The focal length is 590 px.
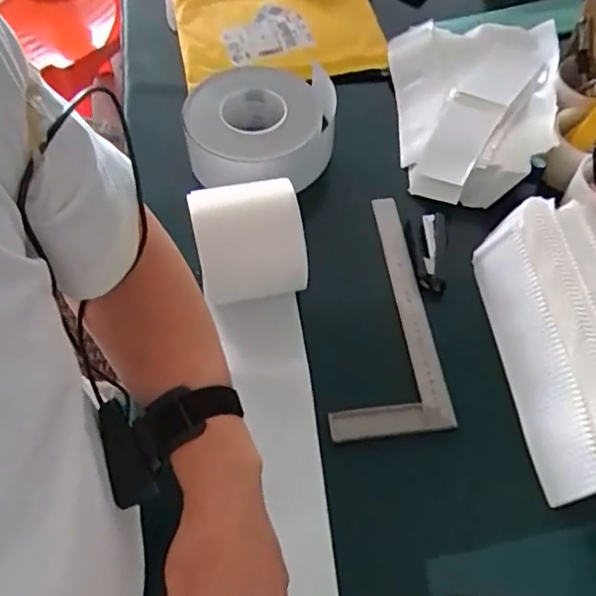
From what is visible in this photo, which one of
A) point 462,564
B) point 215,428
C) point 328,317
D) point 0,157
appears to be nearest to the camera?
point 0,157

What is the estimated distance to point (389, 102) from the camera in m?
0.857

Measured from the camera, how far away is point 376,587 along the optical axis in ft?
1.692

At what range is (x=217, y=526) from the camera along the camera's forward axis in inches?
15.32

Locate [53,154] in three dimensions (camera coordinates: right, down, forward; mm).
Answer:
(-123, -72, 297)

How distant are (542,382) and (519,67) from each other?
18.24 inches

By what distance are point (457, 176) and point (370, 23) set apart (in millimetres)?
384

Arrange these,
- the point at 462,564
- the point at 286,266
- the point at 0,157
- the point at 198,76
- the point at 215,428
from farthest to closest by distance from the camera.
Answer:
1. the point at 198,76
2. the point at 286,266
3. the point at 462,564
4. the point at 215,428
5. the point at 0,157

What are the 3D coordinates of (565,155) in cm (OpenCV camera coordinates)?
(31.2, -16.5, 68.8)

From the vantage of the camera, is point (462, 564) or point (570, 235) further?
point (570, 235)

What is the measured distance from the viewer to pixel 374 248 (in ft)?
2.332

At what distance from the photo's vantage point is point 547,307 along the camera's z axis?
598 mm

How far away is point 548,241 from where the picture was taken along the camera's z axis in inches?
25.03

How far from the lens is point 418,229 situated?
72.3 cm

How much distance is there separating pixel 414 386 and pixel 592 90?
0.417 m

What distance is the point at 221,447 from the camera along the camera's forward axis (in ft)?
1.306

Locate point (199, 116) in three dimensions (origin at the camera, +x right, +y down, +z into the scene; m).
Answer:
(-0.121, -0.222, 0.723)

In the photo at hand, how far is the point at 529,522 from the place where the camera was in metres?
0.543

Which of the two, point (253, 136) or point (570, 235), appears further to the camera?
point (253, 136)

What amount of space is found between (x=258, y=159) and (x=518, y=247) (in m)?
0.310

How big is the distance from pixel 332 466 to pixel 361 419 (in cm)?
5.5

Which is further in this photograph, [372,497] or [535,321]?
[535,321]

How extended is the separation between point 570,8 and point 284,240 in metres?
0.688
